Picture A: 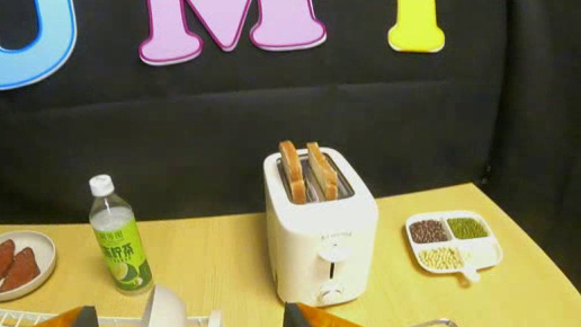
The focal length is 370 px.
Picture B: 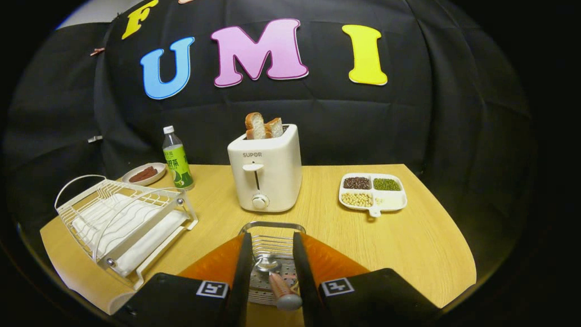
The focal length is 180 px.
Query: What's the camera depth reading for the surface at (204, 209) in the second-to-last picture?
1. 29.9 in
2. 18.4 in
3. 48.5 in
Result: 1.
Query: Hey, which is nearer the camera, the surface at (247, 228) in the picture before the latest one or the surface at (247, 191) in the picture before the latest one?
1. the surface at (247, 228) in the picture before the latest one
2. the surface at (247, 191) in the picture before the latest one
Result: 1.
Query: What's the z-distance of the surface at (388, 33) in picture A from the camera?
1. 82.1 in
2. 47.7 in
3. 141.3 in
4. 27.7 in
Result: 4.
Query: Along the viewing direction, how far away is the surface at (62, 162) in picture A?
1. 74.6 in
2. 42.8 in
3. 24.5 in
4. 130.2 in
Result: 3.
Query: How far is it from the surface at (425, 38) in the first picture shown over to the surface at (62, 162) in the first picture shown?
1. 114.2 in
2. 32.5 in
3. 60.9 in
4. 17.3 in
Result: 2.
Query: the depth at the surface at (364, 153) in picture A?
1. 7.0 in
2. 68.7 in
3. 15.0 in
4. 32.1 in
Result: 4.
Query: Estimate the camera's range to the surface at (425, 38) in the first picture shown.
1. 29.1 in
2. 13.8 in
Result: 1.
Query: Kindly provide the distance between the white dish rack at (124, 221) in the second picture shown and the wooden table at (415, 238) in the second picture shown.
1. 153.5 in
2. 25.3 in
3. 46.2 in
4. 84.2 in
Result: 2.
